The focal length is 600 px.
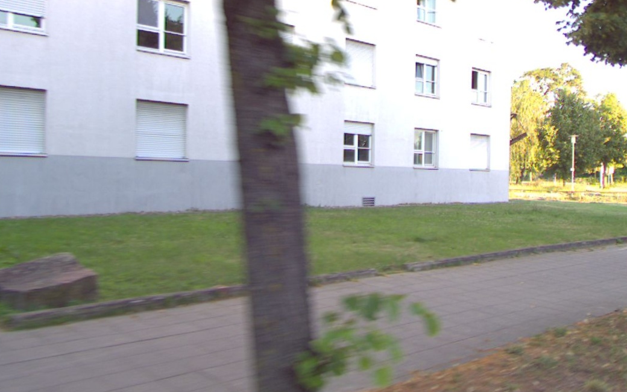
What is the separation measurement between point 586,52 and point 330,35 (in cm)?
813

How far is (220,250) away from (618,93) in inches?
2842

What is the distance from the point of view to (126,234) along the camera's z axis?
1056cm

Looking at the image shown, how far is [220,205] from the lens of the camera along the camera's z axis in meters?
17.0

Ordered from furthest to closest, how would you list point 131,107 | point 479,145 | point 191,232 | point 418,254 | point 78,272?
point 479,145 → point 131,107 → point 191,232 → point 418,254 → point 78,272

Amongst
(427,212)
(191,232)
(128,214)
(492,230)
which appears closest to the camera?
(191,232)

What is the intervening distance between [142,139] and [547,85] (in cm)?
6104

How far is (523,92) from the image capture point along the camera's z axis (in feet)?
194

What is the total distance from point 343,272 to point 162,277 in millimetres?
2214

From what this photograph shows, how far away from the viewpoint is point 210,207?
16713mm

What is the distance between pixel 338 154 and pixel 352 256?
37.1 feet

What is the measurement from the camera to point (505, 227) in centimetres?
1376

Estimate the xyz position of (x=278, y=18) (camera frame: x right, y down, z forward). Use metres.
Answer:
(-0.16, -0.76, 2.66)

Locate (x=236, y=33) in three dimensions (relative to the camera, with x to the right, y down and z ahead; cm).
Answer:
(-33, -67, 254)

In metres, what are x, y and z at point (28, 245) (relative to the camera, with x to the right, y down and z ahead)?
(-4.29, 0.72, 8.92)

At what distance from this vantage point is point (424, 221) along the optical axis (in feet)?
48.5

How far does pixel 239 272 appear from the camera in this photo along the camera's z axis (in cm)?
735

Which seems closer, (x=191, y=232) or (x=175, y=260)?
(x=175, y=260)

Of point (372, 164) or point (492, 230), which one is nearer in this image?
point (492, 230)

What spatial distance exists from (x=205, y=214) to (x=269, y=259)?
19.8 ft

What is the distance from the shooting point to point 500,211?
1909cm

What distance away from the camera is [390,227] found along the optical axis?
1290 cm

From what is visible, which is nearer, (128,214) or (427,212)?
(128,214)
